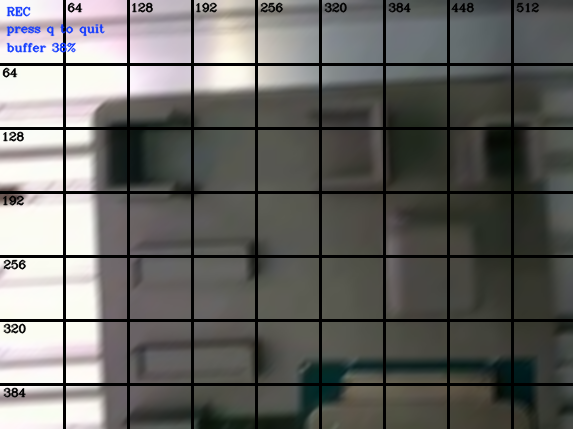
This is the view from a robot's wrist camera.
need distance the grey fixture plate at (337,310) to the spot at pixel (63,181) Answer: 5.9 inches.
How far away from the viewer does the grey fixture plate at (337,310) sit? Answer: 15.3 inches.
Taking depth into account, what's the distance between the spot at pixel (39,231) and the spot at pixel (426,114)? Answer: 7.8 inches.
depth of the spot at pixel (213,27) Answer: 15.6 inches.
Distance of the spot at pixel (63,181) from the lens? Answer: 16.0 inches.
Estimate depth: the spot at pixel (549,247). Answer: 14.9 inches.
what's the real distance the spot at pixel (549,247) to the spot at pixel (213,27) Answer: 7.7 inches.
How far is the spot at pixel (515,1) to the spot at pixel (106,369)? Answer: 10.5 inches.
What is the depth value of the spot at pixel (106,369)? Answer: 15.8 inches.
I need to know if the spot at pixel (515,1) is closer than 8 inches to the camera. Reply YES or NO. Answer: NO.
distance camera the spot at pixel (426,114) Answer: 15.0 inches.
